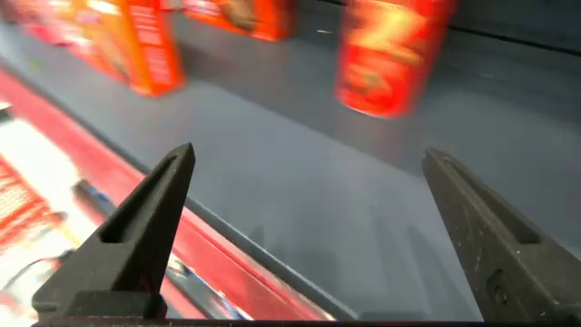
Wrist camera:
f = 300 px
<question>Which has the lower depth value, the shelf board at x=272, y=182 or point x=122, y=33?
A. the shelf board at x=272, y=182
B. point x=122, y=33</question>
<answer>A</answer>
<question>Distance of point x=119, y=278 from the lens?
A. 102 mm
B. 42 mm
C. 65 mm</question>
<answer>C</answer>
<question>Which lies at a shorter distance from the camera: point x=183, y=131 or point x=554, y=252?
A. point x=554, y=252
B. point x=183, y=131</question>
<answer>A</answer>
